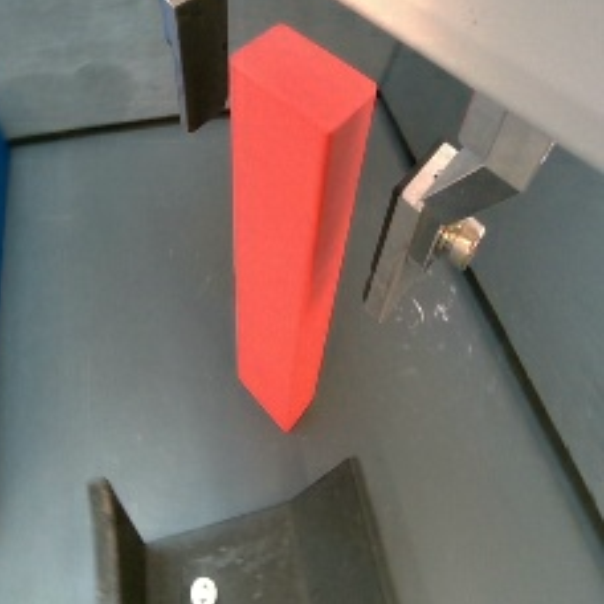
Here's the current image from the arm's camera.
**Is the width of the red block near 300,115 above 4 in? Write 1 for yes and 0 for no.**
0

**Tell me the distance from the viewpoint to the red block near 300,115. Tell me briefly.**
4.6 in.

